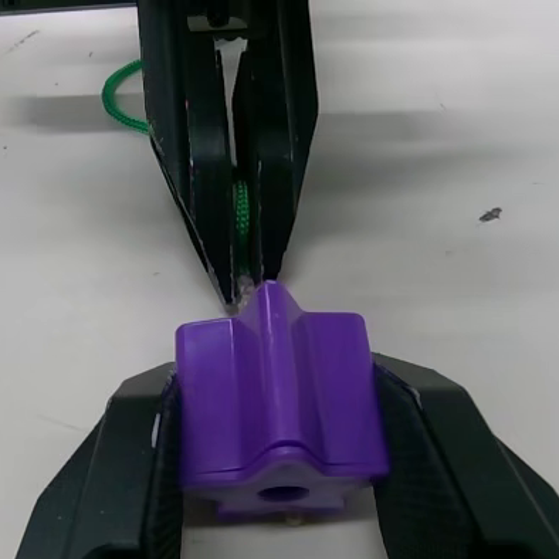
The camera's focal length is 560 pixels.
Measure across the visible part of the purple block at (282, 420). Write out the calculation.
Actual size ≈ 3.6 cm
Opposite edges: (276, 282), (286, 511)
Size in pixels = √((286 - 276)² + (511 - 282)²) = 229 px
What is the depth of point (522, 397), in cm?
10.7
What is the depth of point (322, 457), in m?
0.076
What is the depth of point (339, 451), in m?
0.078
